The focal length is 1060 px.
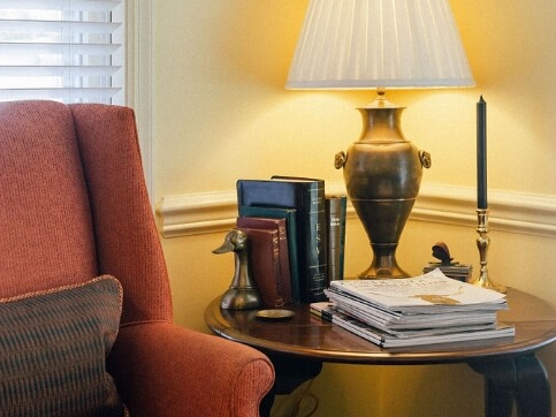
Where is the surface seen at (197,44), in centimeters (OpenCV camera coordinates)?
(-18, -37, 240)

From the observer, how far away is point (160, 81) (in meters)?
2.35

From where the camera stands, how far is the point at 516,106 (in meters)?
2.34

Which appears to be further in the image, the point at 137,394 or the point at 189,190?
the point at 189,190

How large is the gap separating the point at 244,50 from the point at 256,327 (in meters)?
0.76

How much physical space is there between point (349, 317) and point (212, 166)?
0.61m

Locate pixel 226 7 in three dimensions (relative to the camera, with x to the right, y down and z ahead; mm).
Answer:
(-119, -461, 2434)

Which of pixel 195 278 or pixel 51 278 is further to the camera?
pixel 195 278

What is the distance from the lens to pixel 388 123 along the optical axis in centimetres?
228

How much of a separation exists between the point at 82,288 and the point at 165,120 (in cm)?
64

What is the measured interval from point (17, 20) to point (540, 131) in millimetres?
1127

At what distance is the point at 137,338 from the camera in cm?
187

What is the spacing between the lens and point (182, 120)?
94.1 inches

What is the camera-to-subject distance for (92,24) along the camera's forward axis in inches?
89.6

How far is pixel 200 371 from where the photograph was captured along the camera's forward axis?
1692 millimetres

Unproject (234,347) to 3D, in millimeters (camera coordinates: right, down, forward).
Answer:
(-70, 222, 1693)

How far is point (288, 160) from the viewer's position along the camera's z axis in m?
2.58

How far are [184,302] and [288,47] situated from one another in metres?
0.65

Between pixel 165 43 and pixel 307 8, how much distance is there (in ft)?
1.07

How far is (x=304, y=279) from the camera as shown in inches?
86.3

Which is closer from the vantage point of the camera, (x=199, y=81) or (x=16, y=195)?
(x=16, y=195)
